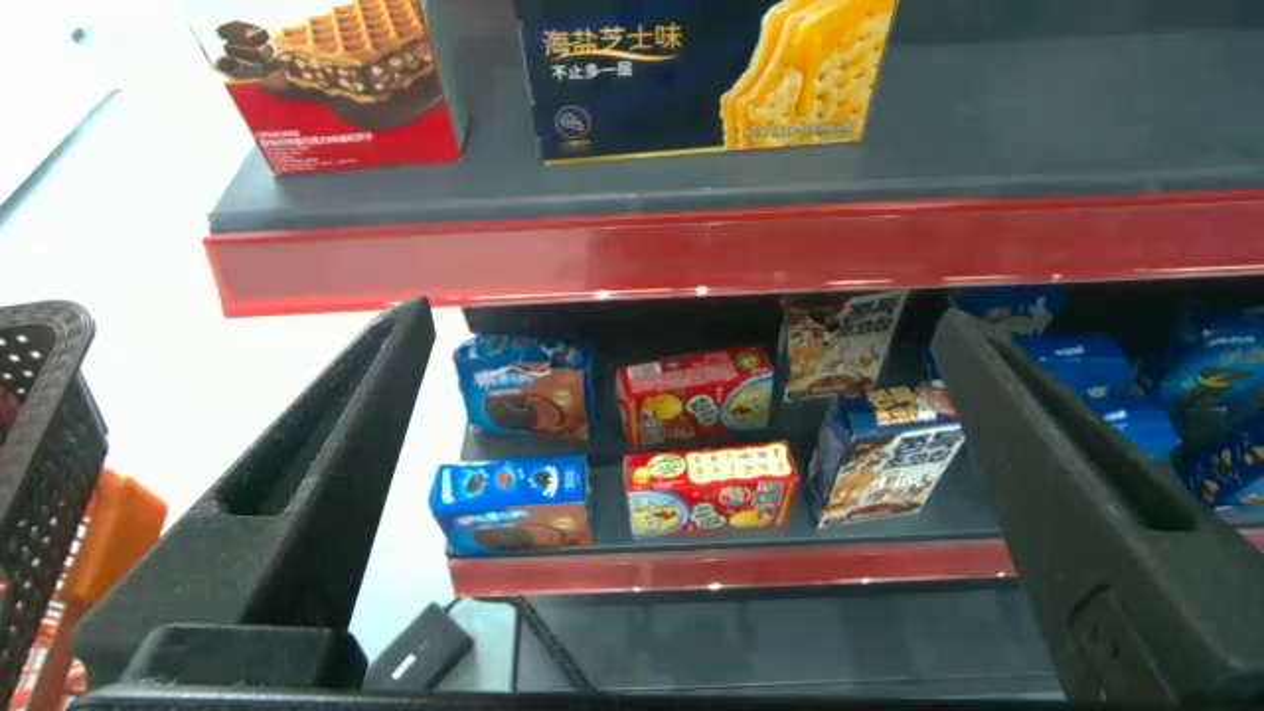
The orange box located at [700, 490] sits 57.2 centimetres from the camera.
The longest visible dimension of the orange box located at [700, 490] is 14.7 centimetres.
